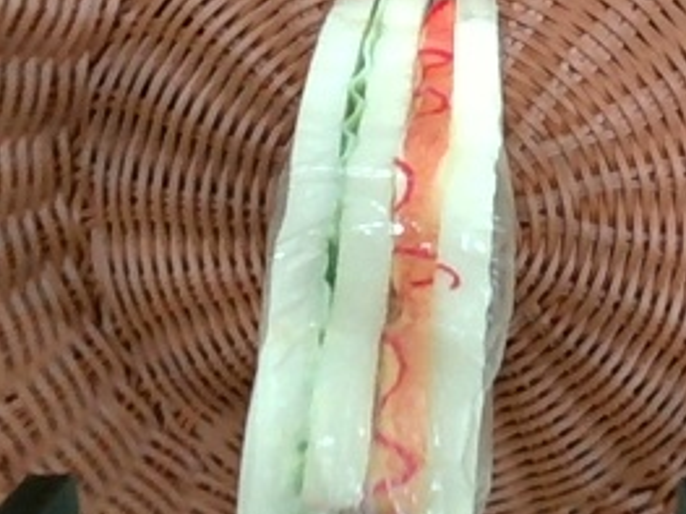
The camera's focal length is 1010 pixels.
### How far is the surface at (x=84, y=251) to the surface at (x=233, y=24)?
Around 8.6 cm.

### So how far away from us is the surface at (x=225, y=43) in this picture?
Around 29.7 cm.

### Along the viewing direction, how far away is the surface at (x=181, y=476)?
Around 33.0 cm.

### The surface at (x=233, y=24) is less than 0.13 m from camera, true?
No.

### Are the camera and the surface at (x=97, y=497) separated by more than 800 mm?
No.

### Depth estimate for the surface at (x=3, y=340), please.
Around 30.6 cm.

